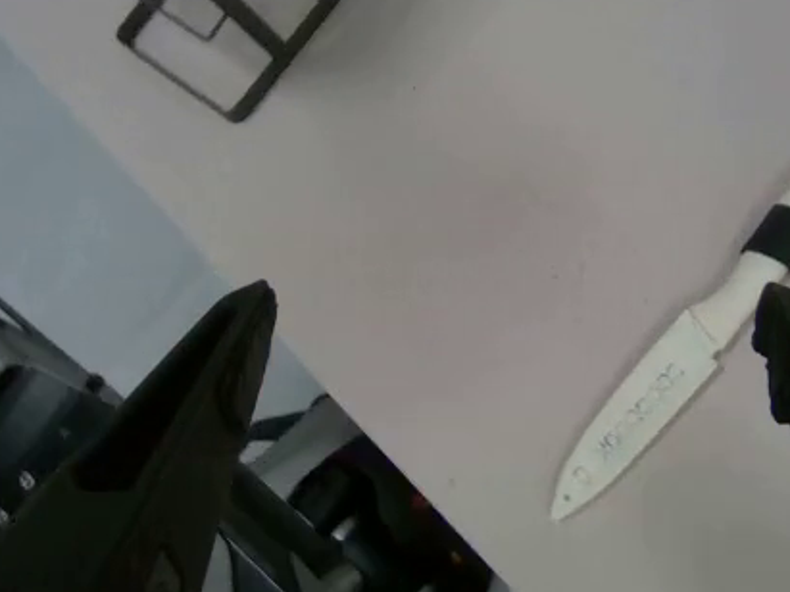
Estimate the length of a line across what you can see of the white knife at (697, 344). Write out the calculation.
Real size: about 2.5 cm
Endpoints: (673, 324), (717, 361)
Apparent size = sqrt((717 - 673)^2 + (361 - 324)^2) = 57 px
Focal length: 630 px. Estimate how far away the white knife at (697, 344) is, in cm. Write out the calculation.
Distance from the camera = focal length * real size / apparent size = 630 * 2.5 / 57 = 27.6 cm
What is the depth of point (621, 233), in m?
0.29
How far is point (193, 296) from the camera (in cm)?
129.0
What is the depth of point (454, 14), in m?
0.33
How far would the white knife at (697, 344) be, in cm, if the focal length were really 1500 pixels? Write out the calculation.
Distance from the camera = focal length * real size / apparent size = 1500 * 2.5 / 57 = 65.8 cm
